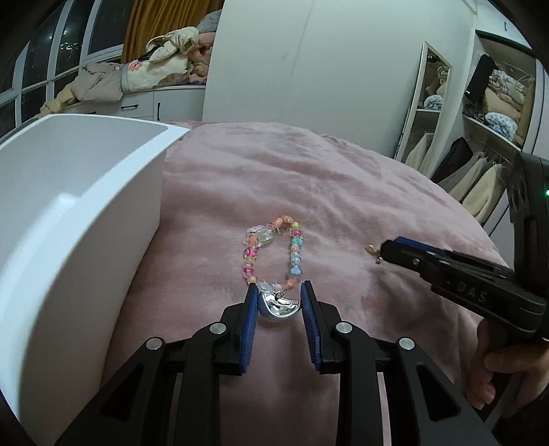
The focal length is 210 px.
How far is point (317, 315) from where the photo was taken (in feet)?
0.28

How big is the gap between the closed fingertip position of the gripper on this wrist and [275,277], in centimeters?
3.1

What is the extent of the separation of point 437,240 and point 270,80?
36.79 inches

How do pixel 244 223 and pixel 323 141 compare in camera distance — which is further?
pixel 323 141

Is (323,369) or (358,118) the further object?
(358,118)

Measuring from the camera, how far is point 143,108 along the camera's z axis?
37.05 inches

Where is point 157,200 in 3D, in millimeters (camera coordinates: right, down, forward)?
(-95, -28, 147)

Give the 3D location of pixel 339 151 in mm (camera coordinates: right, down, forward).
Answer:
(126, -171, 390)

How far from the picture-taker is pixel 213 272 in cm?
15.2

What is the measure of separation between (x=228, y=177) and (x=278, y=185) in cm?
6.1

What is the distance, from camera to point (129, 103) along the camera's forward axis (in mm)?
880

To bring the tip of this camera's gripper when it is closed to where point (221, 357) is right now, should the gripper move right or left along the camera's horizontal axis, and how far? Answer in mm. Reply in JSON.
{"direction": "left", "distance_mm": 19}

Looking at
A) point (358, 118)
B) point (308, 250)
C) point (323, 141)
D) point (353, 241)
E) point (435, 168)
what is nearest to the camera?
point (308, 250)

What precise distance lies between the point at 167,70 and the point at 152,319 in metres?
1.35

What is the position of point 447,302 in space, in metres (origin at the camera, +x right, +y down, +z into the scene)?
(0.186, 0.072, 0.164)

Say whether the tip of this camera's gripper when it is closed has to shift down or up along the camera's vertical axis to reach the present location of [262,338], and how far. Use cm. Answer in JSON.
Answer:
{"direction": "down", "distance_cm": 3.0}

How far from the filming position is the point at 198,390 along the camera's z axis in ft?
0.14

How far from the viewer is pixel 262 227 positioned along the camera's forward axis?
7.88 inches

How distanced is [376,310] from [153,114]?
145.3cm

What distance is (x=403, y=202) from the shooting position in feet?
0.91

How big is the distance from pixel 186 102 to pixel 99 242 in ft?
4.31

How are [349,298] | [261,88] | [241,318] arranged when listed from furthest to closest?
[261,88] > [349,298] > [241,318]

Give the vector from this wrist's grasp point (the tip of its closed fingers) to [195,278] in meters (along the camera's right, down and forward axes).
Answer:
(-0.058, -0.004, 0.013)

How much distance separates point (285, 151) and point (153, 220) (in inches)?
9.46

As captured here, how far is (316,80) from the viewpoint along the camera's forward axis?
82.5 centimetres

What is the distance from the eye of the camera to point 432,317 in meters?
0.15

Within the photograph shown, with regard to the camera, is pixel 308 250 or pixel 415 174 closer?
pixel 308 250
